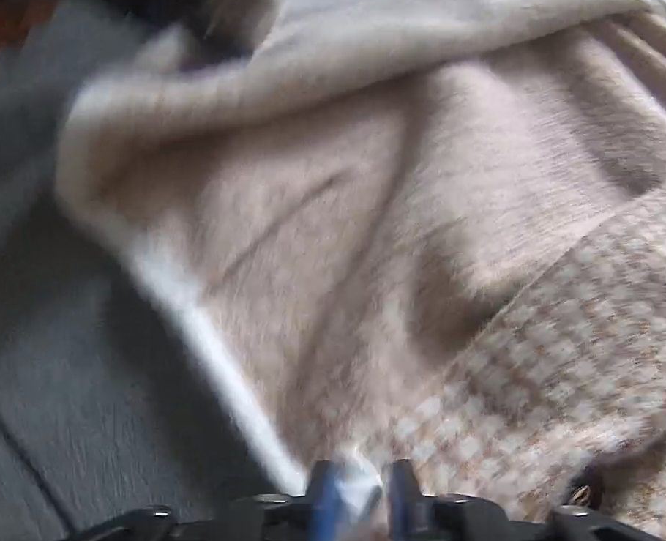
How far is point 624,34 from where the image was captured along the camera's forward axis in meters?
0.39

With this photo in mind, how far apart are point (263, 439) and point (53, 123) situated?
24.4 centimetres

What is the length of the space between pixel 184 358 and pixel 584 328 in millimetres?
161

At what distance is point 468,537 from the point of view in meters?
0.08

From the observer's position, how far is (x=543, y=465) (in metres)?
0.16

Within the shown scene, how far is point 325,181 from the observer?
0.27 metres

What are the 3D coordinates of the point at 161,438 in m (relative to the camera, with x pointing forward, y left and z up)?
(0.200, 0.068, -0.064)

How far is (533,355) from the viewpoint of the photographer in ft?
0.63

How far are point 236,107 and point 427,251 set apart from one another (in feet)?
0.41

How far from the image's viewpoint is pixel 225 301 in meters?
0.23

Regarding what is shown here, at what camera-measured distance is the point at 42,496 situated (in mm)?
180

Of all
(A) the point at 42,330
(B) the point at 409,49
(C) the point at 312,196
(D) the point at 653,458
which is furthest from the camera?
(B) the point at 409,49

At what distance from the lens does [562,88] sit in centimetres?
36.1

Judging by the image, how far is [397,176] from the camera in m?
0.28

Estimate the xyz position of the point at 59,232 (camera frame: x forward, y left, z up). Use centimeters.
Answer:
(25.4, 13.9, 2.3)

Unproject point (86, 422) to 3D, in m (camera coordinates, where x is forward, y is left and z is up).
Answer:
(0.201, 0.101, -0.059)

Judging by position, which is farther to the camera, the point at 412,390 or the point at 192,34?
the point at 192,34

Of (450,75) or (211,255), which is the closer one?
(211,255)

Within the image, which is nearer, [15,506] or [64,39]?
[15,506]

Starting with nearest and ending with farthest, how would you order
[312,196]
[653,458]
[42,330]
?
[653,458], [42,330], [312,196]

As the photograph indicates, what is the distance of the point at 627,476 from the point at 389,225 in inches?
5.88

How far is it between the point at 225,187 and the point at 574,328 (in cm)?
17.2
